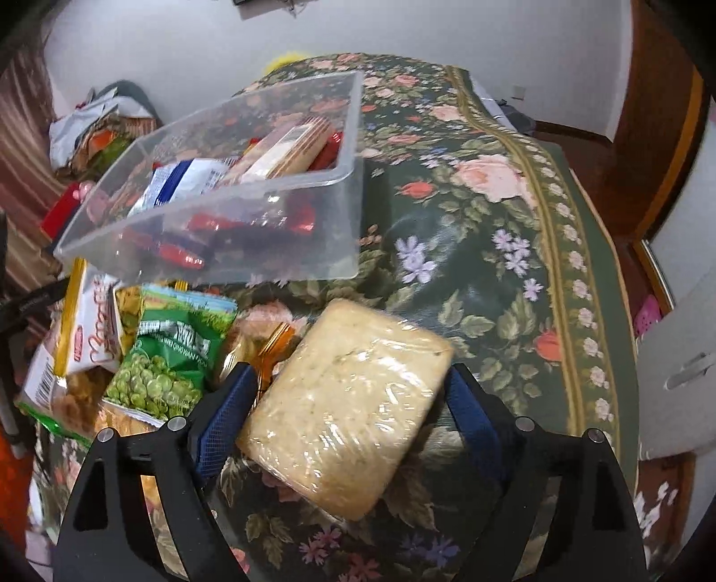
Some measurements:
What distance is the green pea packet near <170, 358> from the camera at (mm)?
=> About 100 millimetres from the camera.
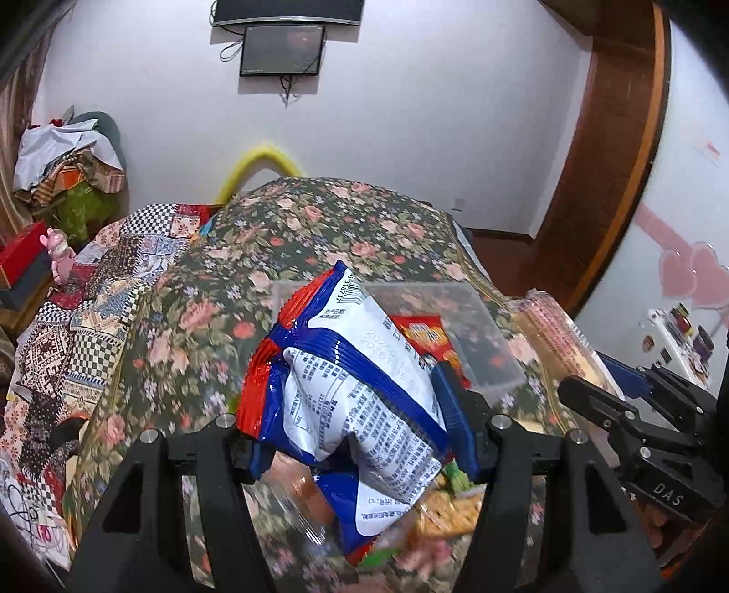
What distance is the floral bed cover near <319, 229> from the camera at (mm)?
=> About 617 millimetres from the camera.
